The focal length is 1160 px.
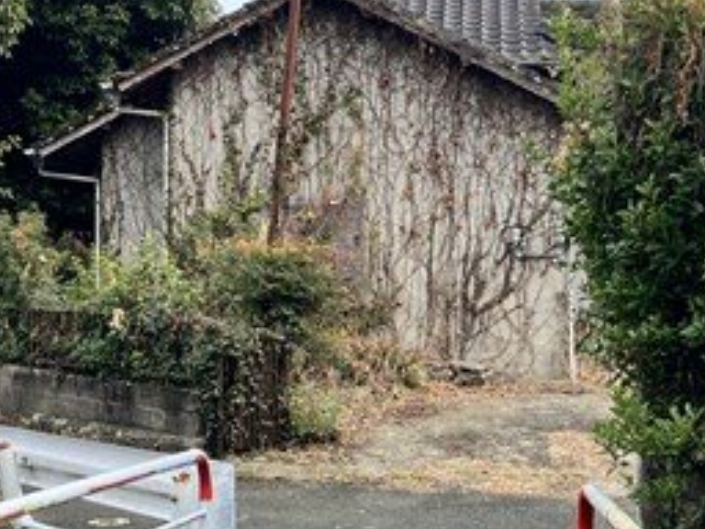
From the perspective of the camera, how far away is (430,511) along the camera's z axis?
9.02 m

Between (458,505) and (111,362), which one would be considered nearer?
(458,505)

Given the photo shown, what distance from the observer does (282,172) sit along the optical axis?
15.3m

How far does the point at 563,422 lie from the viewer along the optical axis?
42.8 feet

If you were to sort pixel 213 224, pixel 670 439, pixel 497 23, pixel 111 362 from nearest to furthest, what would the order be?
pixel 670 439 → pixel 111 362 → pixel 213 224 → pixel 497 23

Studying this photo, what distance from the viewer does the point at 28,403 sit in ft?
38.9

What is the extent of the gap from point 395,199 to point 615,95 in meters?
11.0

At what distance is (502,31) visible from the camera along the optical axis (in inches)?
693

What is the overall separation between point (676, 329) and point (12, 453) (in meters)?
3.91

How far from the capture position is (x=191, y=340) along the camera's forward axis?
428 inches

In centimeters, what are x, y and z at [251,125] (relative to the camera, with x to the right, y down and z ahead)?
(-142, -191, 1633)

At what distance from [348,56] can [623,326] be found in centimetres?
1156

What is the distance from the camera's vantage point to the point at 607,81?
202 inches

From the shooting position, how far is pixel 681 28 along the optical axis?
487 centimetres

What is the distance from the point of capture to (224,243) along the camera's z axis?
508 inches

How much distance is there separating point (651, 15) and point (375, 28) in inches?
447

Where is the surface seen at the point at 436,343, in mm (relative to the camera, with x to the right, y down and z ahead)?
(1132, 1092, 16018)

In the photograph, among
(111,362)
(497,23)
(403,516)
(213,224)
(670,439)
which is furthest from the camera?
(497,23)

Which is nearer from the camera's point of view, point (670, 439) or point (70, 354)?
point (670, 439)

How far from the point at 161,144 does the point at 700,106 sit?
506 inches

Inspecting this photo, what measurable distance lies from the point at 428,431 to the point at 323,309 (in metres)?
1.88

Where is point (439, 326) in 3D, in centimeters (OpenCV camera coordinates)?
(117, 87, 1604)
